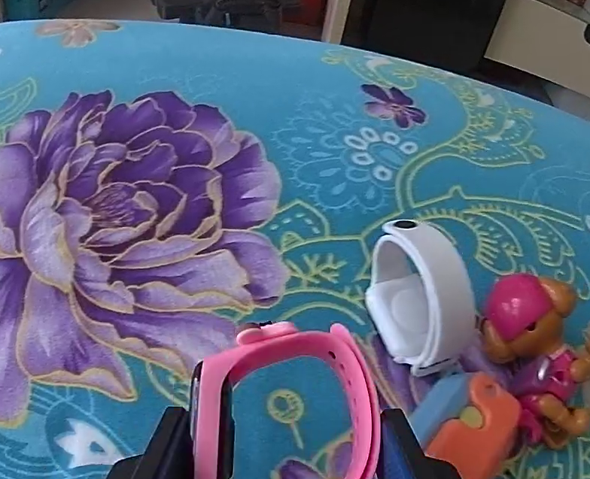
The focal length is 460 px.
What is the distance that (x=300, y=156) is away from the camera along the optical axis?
258mm

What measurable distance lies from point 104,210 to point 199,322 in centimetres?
8.2

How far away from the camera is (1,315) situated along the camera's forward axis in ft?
0.561

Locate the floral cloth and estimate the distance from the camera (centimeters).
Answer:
(45, 219), 20.7 centimeters

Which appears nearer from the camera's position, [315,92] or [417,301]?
[417,301]

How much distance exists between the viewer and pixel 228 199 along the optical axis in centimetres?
23.4

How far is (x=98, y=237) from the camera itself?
0.674ft

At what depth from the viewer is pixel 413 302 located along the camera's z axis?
0.199m

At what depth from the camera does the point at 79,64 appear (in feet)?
0.983

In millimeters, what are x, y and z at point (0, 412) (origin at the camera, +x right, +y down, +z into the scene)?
(-115, 64, 144)

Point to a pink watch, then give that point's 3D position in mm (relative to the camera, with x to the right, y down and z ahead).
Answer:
(278,437), at (-6, 73, 160)

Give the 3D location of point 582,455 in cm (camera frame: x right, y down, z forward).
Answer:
(13.8, 9.7, 17.0)

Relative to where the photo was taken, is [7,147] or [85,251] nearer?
[85,251]

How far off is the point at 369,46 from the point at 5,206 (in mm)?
1171

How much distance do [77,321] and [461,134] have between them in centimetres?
25.9

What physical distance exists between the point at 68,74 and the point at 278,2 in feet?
2.506

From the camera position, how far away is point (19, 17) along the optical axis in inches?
44.66

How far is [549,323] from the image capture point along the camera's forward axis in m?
0.179

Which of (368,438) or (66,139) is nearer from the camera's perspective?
(368,438)
